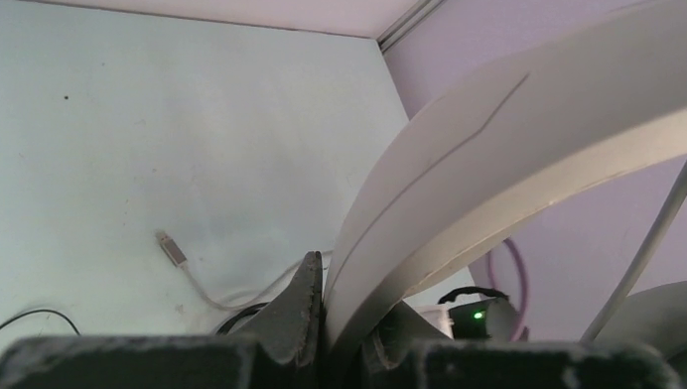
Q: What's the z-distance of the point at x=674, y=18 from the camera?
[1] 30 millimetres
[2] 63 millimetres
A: [2] 63 millimetres
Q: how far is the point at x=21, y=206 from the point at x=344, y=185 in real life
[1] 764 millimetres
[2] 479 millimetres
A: [2] 479 millimetres
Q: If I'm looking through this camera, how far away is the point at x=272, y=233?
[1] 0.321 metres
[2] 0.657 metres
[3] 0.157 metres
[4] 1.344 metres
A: [2] 0.657 metres
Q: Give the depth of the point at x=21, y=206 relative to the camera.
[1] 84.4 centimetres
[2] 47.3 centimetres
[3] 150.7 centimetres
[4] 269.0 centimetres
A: [2] 47.3 centimetres
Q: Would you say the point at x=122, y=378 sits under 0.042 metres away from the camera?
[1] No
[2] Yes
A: [2] Yes
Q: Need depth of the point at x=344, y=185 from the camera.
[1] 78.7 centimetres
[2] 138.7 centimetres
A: [1] 78.7 centimetres
